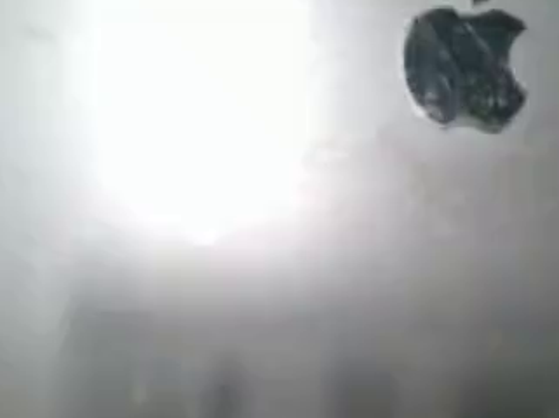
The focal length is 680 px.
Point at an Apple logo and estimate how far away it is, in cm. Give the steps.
Position in the image: (462, 82)
Endpoints: (464, 14), (464, 122)
Size in pixels = 122 - 14 = 108 px
True size ≈ 2.6 cm
Distance from the camera = focal length · true size / size in pixels = 680 · 2.6 / 108 = 16.4 cm
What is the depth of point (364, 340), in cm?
16.5
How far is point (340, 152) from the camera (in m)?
0.16
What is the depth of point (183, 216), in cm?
15.9
